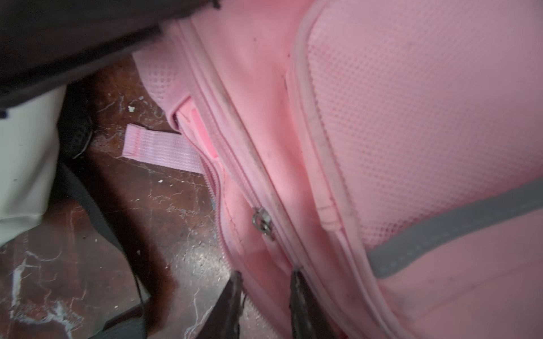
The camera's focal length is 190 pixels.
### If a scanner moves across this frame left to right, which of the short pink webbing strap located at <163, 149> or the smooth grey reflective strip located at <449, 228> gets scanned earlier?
the short pink webbing strap

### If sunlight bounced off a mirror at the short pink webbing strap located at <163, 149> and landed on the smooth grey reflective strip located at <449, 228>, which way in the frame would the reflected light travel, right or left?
right

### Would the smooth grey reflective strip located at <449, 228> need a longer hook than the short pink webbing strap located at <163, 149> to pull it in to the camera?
no

